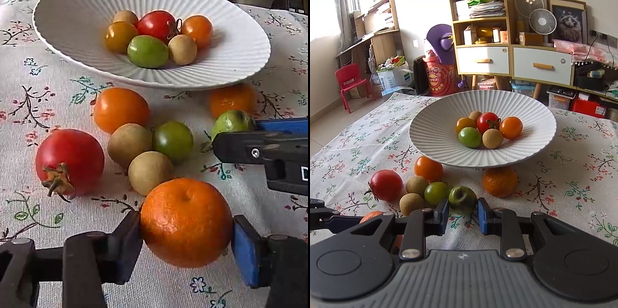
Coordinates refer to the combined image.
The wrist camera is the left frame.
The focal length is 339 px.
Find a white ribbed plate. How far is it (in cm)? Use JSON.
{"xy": [69, 27], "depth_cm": 26.9}
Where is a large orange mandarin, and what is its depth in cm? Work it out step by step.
Location: (185, 223)
Endpoints: (140, 223), (232, 223)
Apparent size = 232 − 140 = 92 px
Actual size ≈ 3.8 cm
Depth = focal length × actual size ÷ apparent size = 339 × 3.8 ÷ 92 = 14.0 cm
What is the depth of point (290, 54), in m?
0.38
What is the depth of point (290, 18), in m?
0.46
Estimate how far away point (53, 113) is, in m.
0.23
